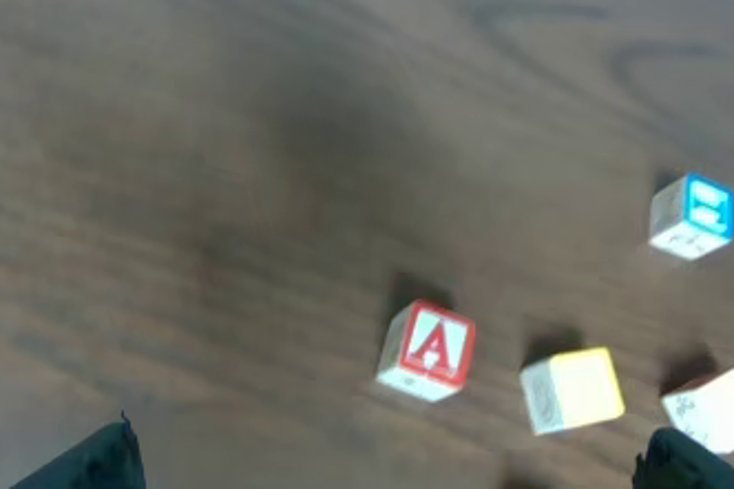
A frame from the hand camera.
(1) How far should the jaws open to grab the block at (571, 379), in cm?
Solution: Approx. 4.0 centimetres
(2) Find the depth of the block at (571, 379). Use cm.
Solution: Approx. 30.6 centimetres
